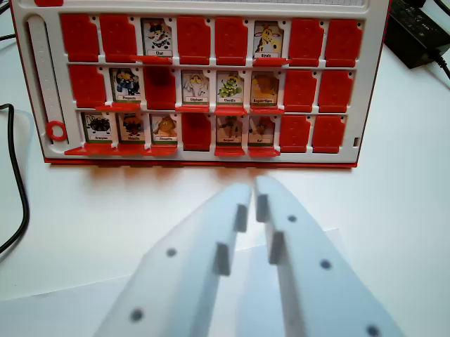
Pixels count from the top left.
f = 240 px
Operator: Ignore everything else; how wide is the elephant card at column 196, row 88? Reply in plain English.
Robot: Maybe 0.025 m.
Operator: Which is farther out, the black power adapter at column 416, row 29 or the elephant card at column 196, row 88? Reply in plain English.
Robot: The black power adapter is the more distant one.
